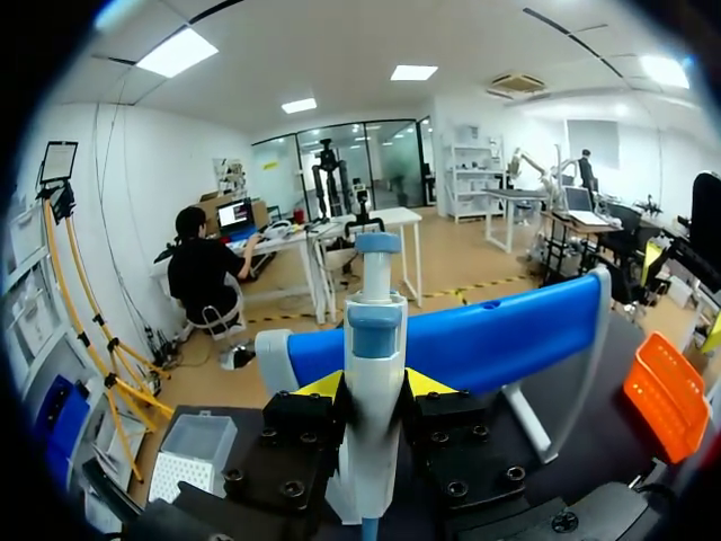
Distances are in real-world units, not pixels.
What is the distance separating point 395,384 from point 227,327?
162.5cm

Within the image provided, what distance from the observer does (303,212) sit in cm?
535.0

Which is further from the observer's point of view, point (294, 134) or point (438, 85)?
point (294, 134)

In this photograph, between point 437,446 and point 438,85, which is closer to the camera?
point 437,446

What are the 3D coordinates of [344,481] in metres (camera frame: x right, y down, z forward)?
(-0.037, 0.265, 0.234)

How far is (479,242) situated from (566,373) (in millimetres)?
3080

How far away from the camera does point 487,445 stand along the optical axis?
5.7 centimetres

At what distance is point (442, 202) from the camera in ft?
14.726

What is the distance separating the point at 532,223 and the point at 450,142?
7.230 ft

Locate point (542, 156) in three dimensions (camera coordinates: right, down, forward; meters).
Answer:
(3.951, -2.922, 3.918)

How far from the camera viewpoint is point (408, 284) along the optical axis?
7.218 ft

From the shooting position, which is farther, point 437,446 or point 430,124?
point 430,124

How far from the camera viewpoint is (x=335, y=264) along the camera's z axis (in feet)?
9.859

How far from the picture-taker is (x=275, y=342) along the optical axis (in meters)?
0.128

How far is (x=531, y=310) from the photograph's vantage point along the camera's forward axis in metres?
0.141

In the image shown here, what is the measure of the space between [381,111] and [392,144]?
2.964 feet

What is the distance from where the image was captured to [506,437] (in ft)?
0.871
